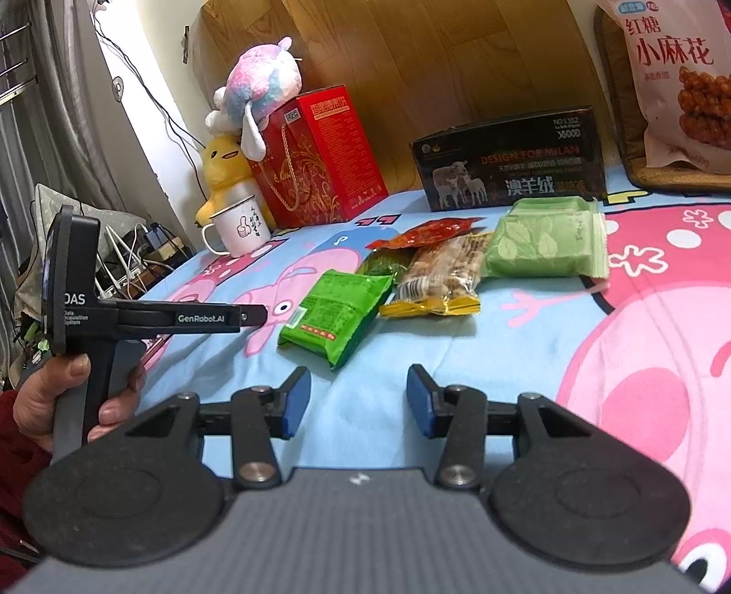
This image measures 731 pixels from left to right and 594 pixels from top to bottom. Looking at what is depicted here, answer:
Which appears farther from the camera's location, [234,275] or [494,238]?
[234,275]

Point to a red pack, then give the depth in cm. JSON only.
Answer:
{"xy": [429, 233], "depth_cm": 26.6}

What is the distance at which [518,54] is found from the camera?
1.017 ft

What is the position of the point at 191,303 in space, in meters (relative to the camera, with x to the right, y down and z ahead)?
(-0.105, 0.005, 0.197)

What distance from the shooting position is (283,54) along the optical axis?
44.5 cm

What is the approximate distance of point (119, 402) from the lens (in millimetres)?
186

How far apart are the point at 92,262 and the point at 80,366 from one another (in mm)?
64

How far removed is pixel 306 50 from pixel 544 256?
1.752ft

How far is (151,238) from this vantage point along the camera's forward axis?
0.774 m

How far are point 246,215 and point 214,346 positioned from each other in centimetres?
30.5

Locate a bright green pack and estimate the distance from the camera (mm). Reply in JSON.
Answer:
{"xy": [336, 308], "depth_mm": 209}

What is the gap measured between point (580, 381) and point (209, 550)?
0.461ft

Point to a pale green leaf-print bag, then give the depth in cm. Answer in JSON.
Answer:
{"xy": [544, 239], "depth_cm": 18.2}

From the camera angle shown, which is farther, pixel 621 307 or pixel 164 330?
pixel 164 330

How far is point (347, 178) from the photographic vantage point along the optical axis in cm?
47.1

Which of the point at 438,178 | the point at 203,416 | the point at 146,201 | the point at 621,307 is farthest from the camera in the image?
the point at 146,201

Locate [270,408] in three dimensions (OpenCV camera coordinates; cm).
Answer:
(-2.6, 3.4, 9.6)

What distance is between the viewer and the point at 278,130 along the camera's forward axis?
1.521 ft

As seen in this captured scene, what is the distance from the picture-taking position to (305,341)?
0.678 ft

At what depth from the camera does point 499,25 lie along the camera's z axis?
11.56 inches
